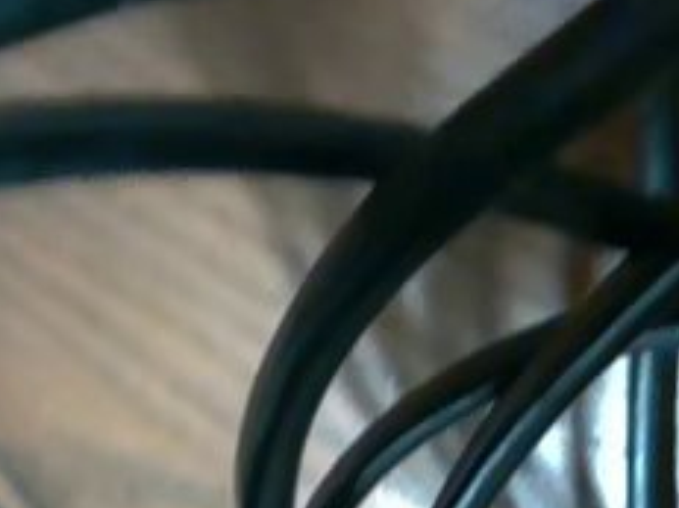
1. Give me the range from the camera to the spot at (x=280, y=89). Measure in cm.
11.1 cm
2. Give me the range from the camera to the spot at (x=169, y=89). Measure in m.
0.121 m
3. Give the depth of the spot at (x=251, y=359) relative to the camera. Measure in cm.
13.2 cm
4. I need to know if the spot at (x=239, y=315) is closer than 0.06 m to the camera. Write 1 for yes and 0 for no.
0
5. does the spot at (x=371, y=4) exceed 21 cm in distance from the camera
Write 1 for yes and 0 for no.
0
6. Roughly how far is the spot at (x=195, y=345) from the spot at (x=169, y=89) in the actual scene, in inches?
1.5 in
